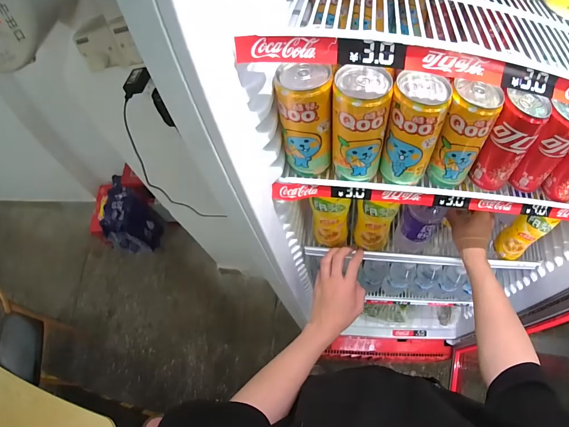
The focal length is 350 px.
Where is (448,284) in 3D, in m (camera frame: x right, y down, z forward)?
(0.420, 0.185, 0.813)

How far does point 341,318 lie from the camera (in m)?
0.56

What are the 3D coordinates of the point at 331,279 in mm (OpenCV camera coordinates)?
(80, 114, 584)

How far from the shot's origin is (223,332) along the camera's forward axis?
1563mm

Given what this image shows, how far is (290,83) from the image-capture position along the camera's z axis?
315 millimetres

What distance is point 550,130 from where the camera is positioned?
281 mm

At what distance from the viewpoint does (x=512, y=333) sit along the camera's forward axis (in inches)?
15.90

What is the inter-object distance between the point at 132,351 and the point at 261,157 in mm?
1667

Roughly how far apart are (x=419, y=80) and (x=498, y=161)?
0.15 metres

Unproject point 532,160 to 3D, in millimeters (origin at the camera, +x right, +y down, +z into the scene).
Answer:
(291, -68, 333)

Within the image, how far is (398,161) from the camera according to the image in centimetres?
35.6

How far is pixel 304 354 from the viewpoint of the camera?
0.51 metres

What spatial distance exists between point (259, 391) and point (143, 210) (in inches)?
54.07

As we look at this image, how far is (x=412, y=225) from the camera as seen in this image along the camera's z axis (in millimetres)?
532

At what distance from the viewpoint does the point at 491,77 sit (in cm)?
21.2
